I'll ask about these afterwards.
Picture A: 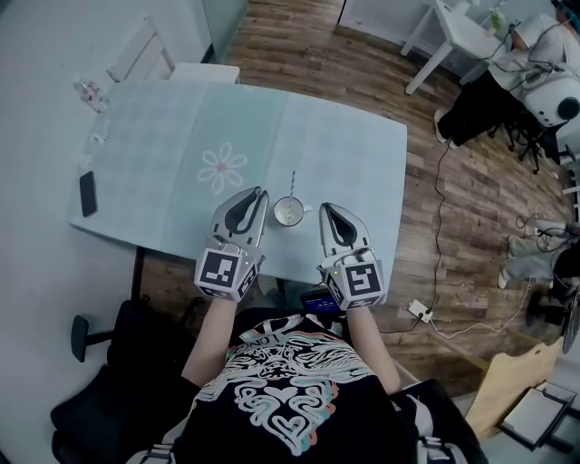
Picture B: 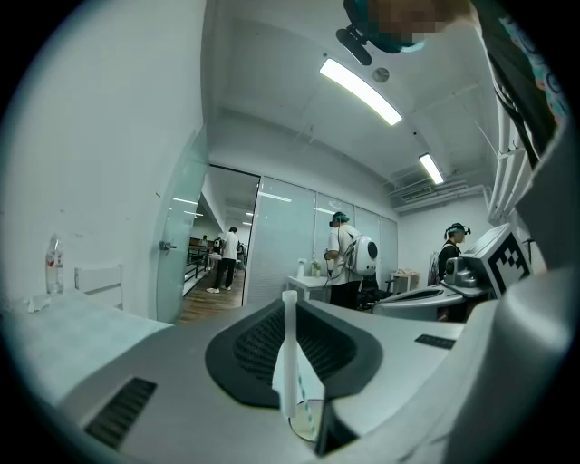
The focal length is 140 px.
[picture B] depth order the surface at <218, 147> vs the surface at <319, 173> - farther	the surface at <319, 173>
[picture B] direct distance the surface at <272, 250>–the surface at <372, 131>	9.0 feet
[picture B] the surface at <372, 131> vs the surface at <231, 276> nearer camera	the surface at <372, 131>
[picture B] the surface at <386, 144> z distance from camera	6.9 feet
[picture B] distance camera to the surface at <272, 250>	6.7 feet
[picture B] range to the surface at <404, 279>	9.9 feet
